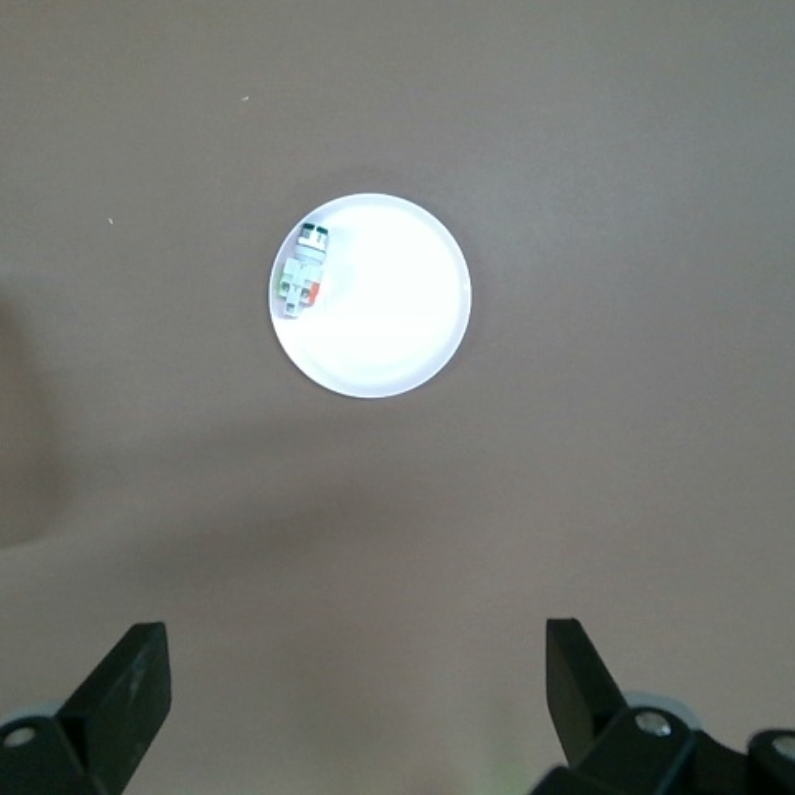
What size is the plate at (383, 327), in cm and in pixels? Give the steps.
Actual span ~ 18.6 cm
Edge pixels: (370, 194), (370, 396)
Span in the image = 396 - 194 = 202 px
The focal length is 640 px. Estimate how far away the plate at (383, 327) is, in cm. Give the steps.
Distance from the camera = focal length * actual span / span in the image = 640 * 18.6 / 202 = 58.9 cm
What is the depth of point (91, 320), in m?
0.606
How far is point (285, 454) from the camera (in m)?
0.625
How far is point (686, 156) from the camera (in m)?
0.588
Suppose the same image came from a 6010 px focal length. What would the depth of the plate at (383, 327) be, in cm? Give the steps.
Distance from the camera = focal length * actual span / span in the image = 6010 * 18.6 / 202 = 553.4 cm
